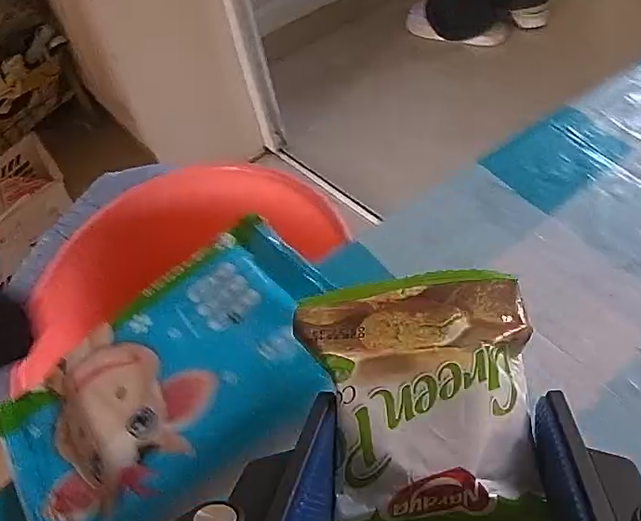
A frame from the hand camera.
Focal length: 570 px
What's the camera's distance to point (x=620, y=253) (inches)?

It's roughly 6.8 in from the lens.

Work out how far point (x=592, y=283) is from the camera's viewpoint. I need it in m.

The camera is 0.167 m from point (x=592, y=283).

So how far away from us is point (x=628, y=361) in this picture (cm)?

14.8 cm, roughly.

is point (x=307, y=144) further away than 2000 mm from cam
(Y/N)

N

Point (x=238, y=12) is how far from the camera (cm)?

It's 91.5 cm away.

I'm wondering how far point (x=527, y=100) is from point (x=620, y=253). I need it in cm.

Close to 105.6 cm.

